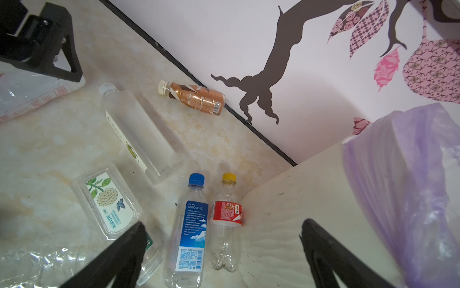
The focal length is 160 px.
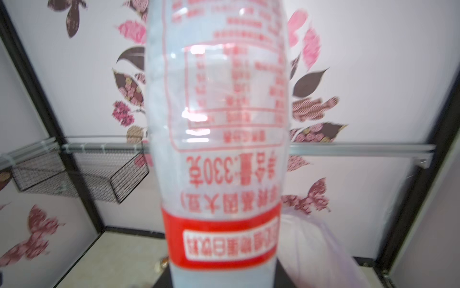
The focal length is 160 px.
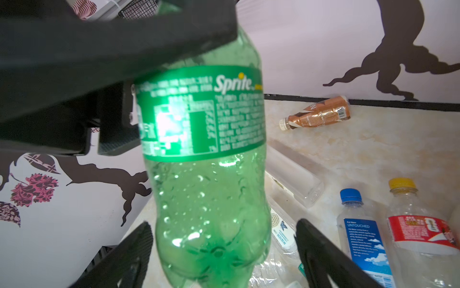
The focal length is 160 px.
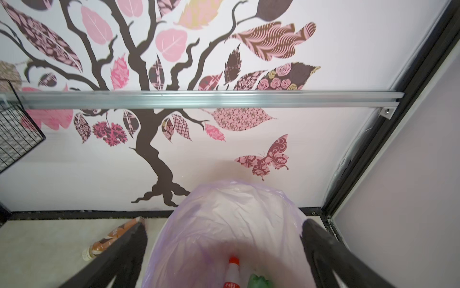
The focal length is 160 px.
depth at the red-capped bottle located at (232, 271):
42.6cm
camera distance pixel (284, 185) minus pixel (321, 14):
28.9cm
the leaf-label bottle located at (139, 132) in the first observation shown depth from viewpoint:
29.4cm
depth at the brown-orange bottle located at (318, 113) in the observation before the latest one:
39.9cm
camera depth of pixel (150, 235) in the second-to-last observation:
9.4cm
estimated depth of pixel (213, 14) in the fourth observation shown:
29.7cm
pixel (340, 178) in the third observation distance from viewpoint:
34.5cm
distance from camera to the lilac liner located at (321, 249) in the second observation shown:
38.0cm
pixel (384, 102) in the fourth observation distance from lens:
36.6cm
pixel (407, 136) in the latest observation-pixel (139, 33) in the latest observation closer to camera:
pixel (139, 33) in the latest observation
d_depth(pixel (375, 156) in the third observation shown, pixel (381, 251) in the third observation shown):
11.4cm
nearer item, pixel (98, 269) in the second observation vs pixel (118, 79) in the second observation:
pixel (118, 79) in the second observation
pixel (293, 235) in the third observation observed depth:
28.0cm
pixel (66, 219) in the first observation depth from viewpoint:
23.7cm
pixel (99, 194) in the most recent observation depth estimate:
56.9cm
